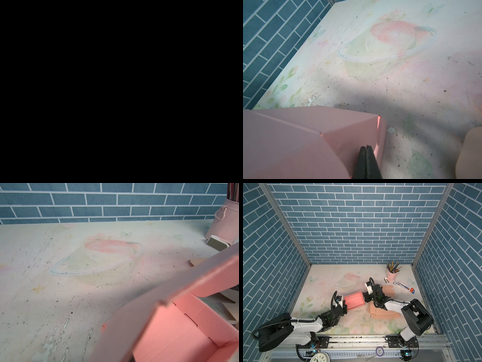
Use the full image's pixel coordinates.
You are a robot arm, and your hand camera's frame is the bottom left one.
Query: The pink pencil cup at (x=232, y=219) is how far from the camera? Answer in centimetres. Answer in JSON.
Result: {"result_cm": 35.2}
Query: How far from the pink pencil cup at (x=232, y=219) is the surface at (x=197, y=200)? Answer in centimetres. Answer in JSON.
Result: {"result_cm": 26.5}
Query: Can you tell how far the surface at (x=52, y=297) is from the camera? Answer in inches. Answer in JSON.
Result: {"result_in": 9.0}
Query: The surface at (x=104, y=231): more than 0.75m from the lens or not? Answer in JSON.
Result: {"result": false}
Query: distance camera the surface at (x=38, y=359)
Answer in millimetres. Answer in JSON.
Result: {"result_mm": 155}
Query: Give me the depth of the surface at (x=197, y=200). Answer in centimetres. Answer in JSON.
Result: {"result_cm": 55.6}
